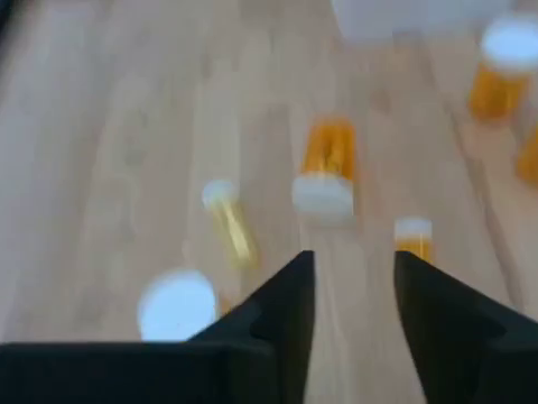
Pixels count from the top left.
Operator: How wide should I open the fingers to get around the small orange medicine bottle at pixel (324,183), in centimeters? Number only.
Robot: 4.2
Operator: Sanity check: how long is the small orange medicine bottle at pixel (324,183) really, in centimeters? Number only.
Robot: 8.1
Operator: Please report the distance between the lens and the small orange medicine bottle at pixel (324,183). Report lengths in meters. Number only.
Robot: 0.249
